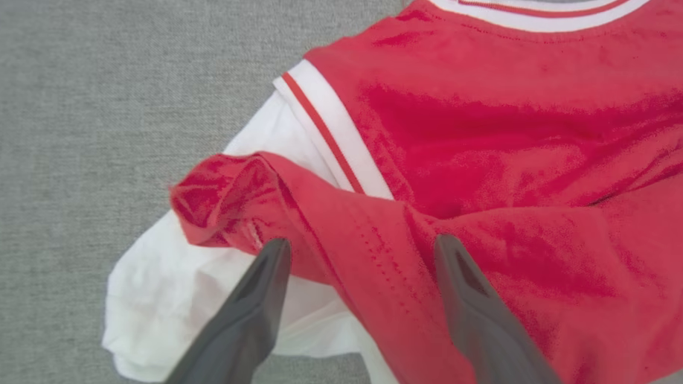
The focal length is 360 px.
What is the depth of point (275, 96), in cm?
16.0
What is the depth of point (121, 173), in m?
0.150
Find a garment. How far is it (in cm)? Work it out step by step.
Pixel: (608, 134)
Opposite edges: (404, 10), (670, 372)
Apparent size = sqrt((670 - 404)^2 + (372 - 10)^2) = 449 px
Real size ≈ 21.6 cm
Distance from the camera = focal length * real size / apparent size = 360 * 21.6 / 449 = 17.3 cm
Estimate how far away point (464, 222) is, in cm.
14.0
